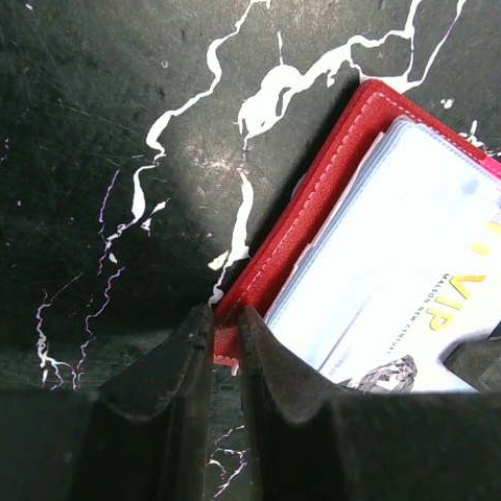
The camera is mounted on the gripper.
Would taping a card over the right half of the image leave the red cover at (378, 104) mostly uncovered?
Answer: no
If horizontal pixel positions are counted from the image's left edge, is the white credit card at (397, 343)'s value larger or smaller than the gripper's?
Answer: larger
